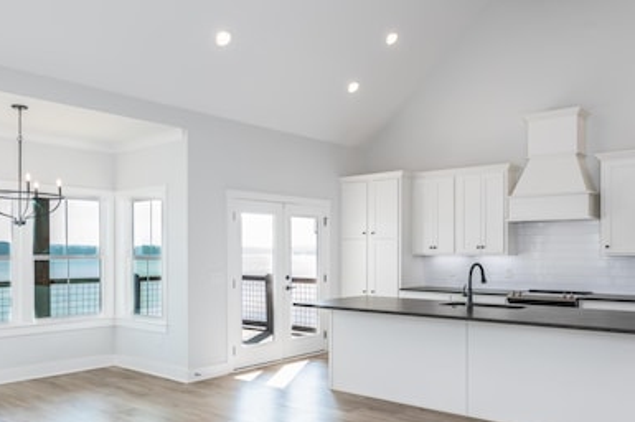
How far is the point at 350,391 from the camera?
5431 mm

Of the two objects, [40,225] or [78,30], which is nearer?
[78,30]

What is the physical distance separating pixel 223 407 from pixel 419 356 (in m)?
1.73

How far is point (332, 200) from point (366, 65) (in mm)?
1827

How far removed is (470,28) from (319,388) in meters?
4.65

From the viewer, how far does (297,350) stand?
7.26m

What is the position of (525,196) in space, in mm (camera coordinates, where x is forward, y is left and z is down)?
(6339, -2235, -146)

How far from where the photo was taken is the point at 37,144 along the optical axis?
6600 millimetres

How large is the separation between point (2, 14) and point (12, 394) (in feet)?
11.1

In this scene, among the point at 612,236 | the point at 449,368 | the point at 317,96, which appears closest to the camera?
the point at 449,368

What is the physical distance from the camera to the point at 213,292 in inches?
249

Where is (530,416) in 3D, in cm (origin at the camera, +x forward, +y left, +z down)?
(432, -160, 155)

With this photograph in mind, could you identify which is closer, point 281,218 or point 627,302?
point 627,302

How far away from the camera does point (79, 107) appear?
5.40m

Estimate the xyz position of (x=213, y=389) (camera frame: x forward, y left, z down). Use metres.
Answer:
(5.67, 0.99, 1.72)

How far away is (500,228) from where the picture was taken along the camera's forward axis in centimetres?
668

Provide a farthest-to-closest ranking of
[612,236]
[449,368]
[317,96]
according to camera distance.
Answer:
[317,96] → [612,236] → [449,368]

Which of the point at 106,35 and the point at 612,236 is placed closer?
the point at 106,35

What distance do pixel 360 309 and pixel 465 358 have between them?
1.00m

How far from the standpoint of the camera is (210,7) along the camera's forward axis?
5.12 m

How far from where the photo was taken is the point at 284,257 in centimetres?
714

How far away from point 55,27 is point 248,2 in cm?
154

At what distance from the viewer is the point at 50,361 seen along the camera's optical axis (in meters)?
6.50
